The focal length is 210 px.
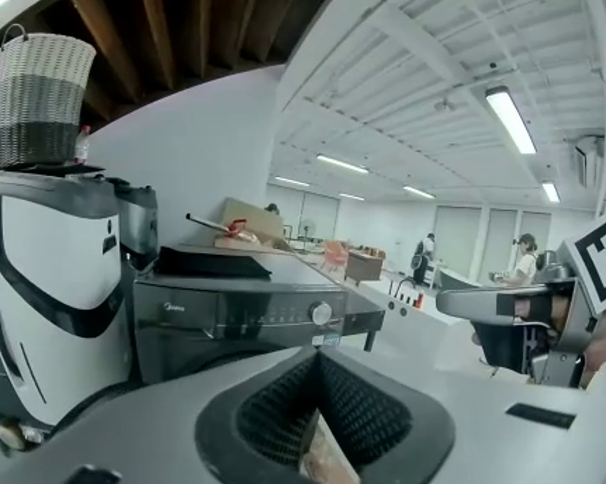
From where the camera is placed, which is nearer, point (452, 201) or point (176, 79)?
point (176, 79)

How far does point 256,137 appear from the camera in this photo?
1.85 m

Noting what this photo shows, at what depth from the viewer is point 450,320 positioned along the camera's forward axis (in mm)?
1978

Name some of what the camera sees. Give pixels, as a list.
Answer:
- grey woven basket (40, 96)

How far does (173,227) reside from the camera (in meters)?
1.64

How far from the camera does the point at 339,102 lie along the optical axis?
2.38 metres

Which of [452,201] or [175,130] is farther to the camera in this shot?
[452,201]

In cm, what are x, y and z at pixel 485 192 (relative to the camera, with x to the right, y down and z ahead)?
(421.5, -116.0, 390.0)

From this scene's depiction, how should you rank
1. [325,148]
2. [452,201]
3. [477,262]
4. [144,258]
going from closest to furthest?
1. [144,258]
2. [325,148]
3. [477,262]
4. [452,201]

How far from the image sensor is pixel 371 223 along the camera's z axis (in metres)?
6.01

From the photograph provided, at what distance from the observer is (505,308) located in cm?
13.2

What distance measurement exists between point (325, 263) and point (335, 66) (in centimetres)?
443.3

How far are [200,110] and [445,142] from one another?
10.752 feet

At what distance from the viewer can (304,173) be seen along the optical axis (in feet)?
18.41

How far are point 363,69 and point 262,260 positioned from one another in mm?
2097

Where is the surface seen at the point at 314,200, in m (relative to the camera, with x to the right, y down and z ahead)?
(0.325, -1.219, 6.148)

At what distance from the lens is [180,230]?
5.474ft

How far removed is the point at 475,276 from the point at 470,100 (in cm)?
474.9
